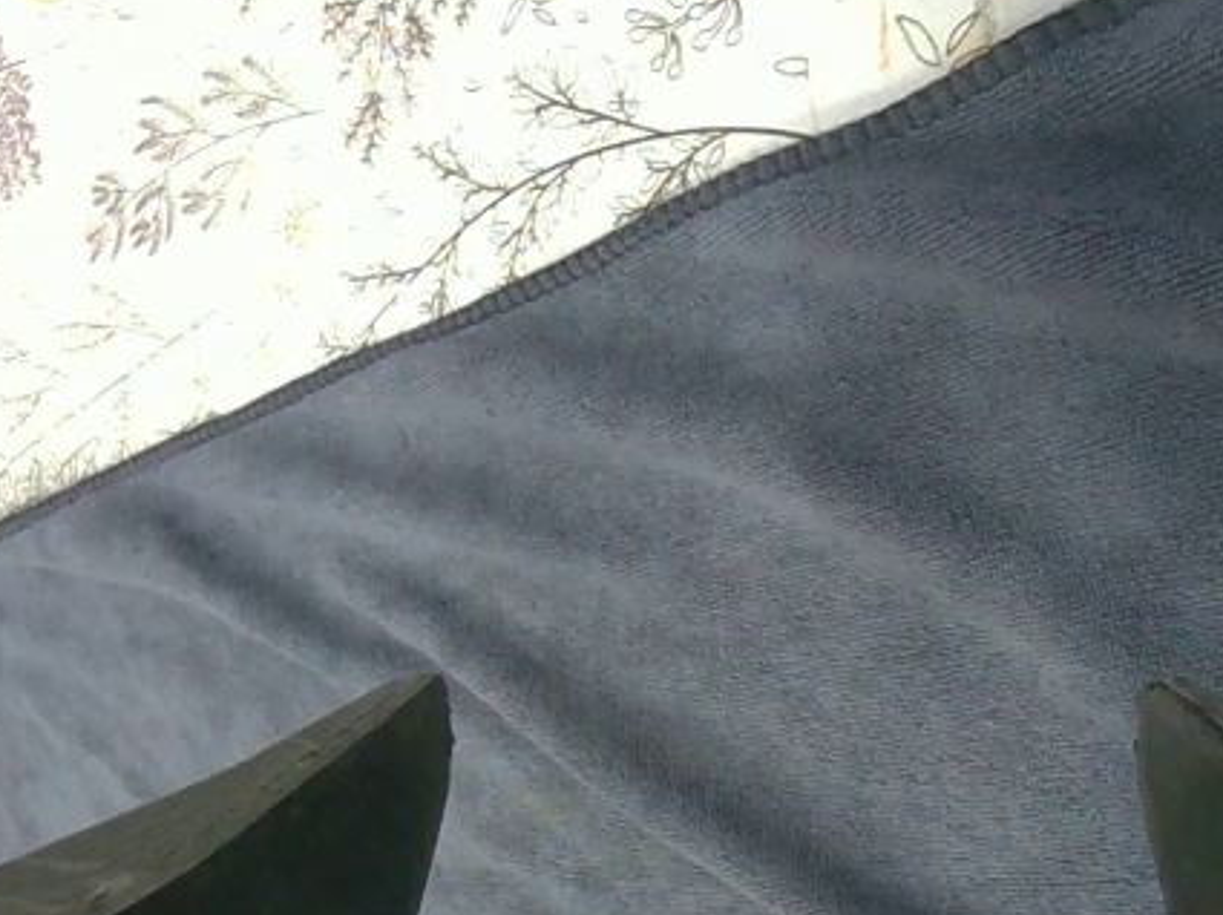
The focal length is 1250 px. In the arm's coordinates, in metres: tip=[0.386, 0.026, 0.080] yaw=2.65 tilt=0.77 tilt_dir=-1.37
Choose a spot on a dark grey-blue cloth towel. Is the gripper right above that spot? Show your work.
Dark grey-blue cloth towel: pixel (1077, 395)
Going straight down, the gripper lands at: (1037, 529)
Error right in the picture ≈ 0.006 m
Error up in the picture ≈ 0.023 m
Picture right, in the arm's axes = (cos(yaw), sin(yaw)) = (cos(2.65), sin(2.65)) = (-0.882, 0.472)
Picture up, in the arm's axes = (-sin(yaw), cos(yaw)) = (-0.472, -0.882)
Move = error right × picture right + error up × picture up = 0.006 × (-0.882, 0.472) + 0.023 × (-0.472, -0.882) = (-0.016, -0.017) m
Target = tip + move = (0.386, 0.026) + (-0.016, -0.017) = (0.370, 0.009) m
Distance to move = √((-0.016)² + (-0.017)²) = 0.023 m
Lined up (within 0.02 m)? 0.023 ≥ 0.02, so no
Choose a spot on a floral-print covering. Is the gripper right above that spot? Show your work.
Floral-print covering: pixel (87, 122)
Going straight down, the gripper lands at: (1037, 529)
Error right in the picture ≈ -0.269 m
Error up in the picture ≈ 0.068 m
Picture right, in the arm's axes = (cos(yaw), sin(yaw)) = (cos(2.65), sin(2.65)) = (-0.882, 0.472)
Picture up, in the arm's axes = (-sin(yaw), cos(yaw)) = (-0.472, -0.882)
Move = error right × picture right + error up × picture up = -0.269 × (-0.882, 0.472) + 0.068 × (-0.472, -0.882) = (0.205, -0.187) m
Target = tip + move = (0.386, 0.026) + (0.205, -0.187) = (0.591, -0.161) m
Distance to move = √(0.205² + (-0.187)²) = 0.277 m
Lined up (within 0.02 m)? 0.277 ≥ 0.02, so no
